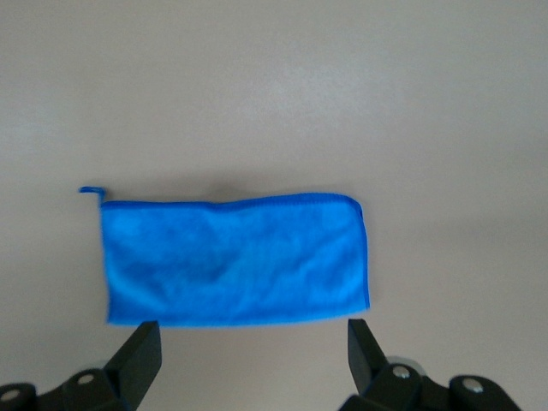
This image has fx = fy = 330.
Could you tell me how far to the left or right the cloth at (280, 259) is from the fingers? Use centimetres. Approximately 1.7 centimetres to the right.
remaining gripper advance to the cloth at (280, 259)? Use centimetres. Approx. 20.4 centimetres.
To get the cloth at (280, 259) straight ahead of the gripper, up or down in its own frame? Move the gripper down.
